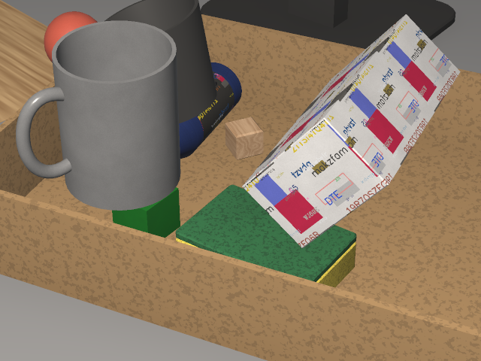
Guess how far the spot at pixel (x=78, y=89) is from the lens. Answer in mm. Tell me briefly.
Roughly 783 mm.
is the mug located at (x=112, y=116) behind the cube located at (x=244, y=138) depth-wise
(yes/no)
no
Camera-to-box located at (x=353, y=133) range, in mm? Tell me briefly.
756 mm or so.
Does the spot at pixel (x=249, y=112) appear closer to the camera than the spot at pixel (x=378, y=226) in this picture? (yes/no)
no
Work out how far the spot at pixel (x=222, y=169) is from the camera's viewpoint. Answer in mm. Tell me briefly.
Somewhere near 943 mm.
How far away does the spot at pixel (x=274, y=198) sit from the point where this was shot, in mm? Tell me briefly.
Approximately 795 mm.
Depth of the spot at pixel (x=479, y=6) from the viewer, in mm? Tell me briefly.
1185 mm from the camera.
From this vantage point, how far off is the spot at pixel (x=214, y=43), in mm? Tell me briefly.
1018 mm.
